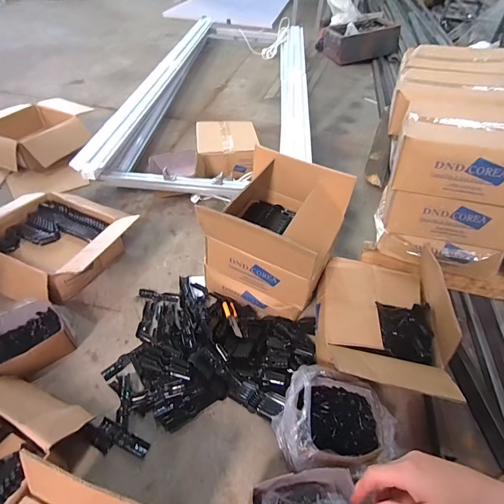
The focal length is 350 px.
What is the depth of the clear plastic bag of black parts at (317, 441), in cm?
77.8
